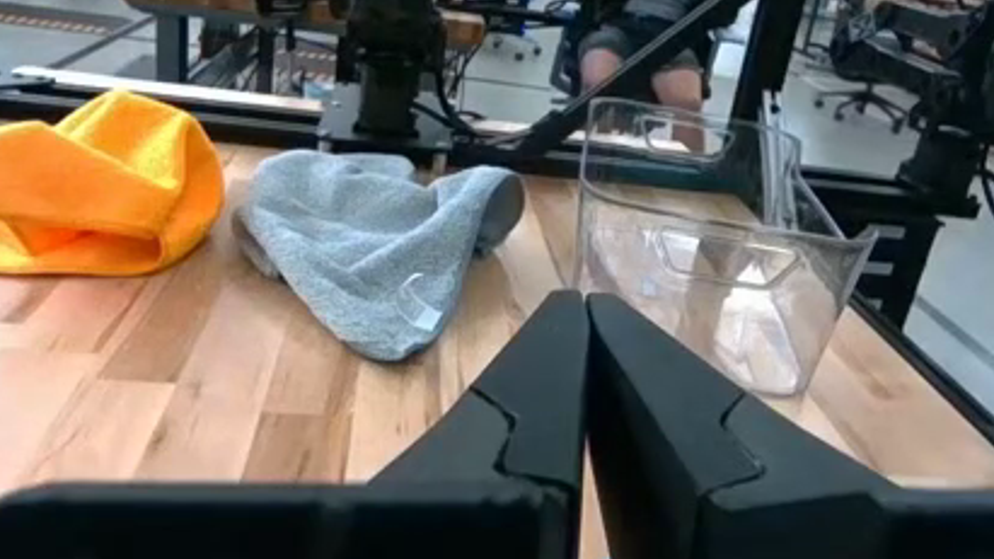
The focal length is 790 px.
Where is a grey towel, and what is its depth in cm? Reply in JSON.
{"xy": [366, 238], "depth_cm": 50.8}
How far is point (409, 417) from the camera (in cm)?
39.1
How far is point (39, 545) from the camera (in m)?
0.034
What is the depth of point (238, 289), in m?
0.480
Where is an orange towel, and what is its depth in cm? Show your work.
Pixel: (88, 192)
Endpoints: (55, 125), (97, 274)
Span in the image = sqrt((97 - 55)^2 + (274 - 125)^2) = 155 px
Physical span ≈ 9.1 cm
Depth = focal length * physical span / span in the image = 790 * 9.1 / 155 = 46.4 cm
